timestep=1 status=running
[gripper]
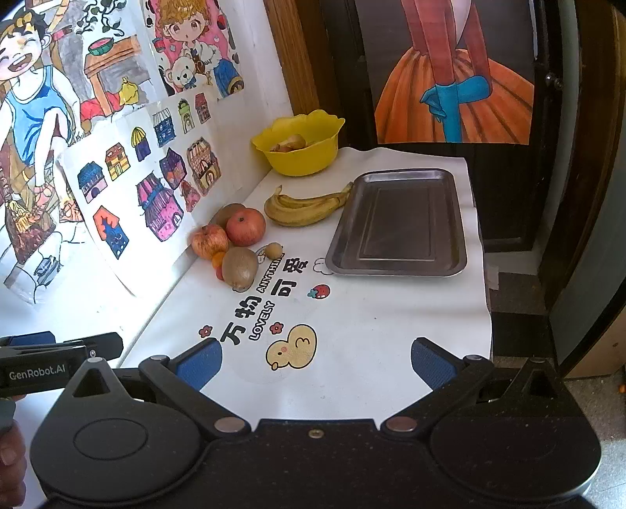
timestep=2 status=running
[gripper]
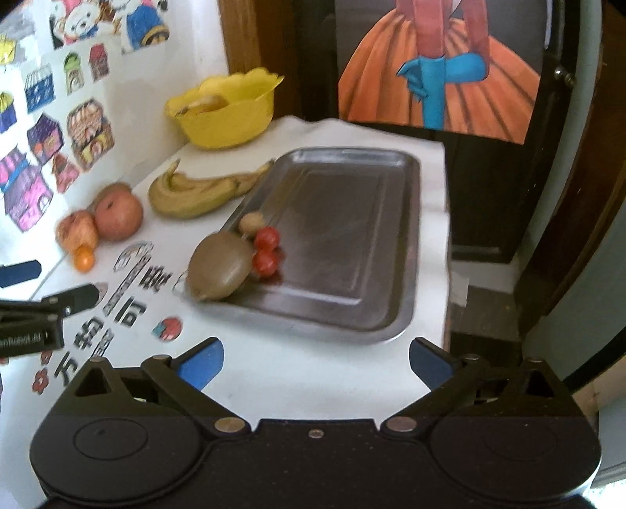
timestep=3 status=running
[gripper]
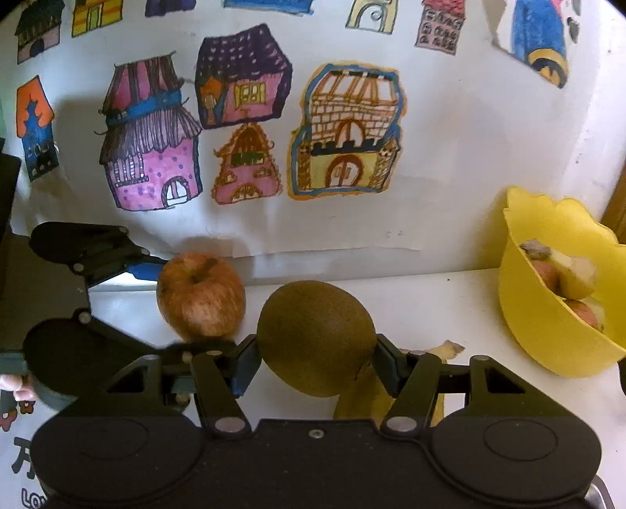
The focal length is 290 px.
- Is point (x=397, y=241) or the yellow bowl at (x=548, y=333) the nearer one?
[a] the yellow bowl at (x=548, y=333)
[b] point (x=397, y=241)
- a
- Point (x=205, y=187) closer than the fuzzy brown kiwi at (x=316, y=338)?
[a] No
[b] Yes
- a
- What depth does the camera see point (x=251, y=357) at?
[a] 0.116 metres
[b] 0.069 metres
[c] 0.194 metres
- a
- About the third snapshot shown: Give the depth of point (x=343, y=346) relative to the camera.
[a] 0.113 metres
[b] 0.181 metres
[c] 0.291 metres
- a
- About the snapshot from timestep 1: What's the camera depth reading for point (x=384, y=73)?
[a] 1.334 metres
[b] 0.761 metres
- b
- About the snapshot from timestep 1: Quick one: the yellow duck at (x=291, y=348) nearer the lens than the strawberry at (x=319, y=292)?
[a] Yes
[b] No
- a
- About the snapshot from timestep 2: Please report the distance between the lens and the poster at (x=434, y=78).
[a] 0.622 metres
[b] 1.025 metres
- a
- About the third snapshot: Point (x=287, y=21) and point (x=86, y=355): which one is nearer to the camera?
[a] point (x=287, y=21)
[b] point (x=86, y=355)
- b
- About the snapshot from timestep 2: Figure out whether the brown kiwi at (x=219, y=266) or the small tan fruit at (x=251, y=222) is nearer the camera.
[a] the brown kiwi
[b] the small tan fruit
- a
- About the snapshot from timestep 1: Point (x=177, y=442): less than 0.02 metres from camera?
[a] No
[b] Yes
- a
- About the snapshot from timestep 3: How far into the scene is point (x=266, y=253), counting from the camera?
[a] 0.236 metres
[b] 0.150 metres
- a
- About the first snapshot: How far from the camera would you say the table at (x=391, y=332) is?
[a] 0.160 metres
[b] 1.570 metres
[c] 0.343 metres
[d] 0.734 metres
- c
